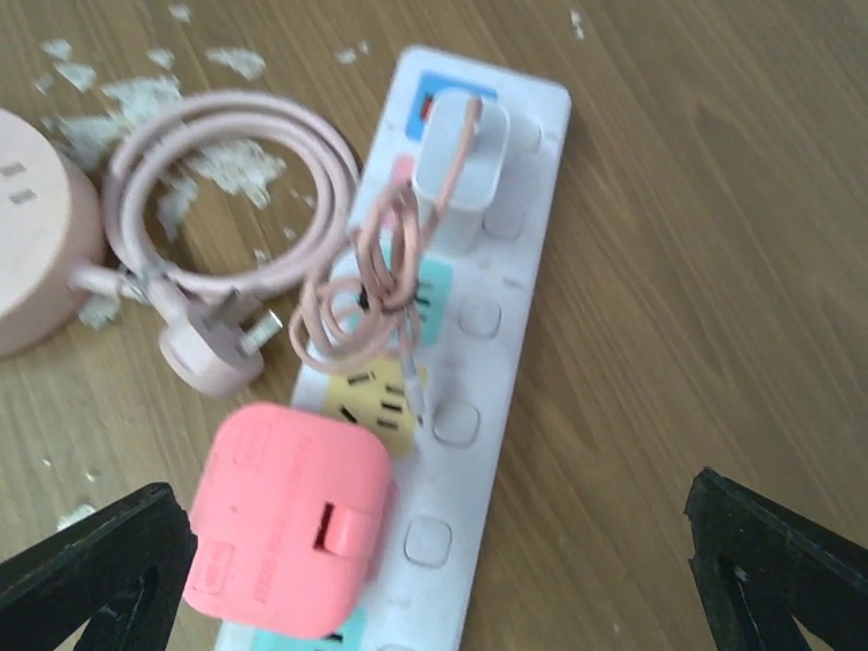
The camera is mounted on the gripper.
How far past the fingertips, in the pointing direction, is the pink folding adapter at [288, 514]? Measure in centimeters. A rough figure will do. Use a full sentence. The remaining forward travel before the fingers are even with the pink folding adapter at [288, 514] is 5 cm.
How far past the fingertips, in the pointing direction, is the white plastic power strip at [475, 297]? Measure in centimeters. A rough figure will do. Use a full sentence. The remaining forward travel before the fingers are even with the white plastic power strip at [475, 297] is 12 cm.
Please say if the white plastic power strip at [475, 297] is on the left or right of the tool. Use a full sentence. Aligning the TCP with the white plastic power strip at [475, 297] requires a shift to the right.
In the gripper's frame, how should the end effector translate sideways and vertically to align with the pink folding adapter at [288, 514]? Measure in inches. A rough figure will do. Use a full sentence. In the gripper frame, pointing the fingers straight at the pink folding adapter at [288, 514] calls for a shift of 2 in to the left and 2 in down.
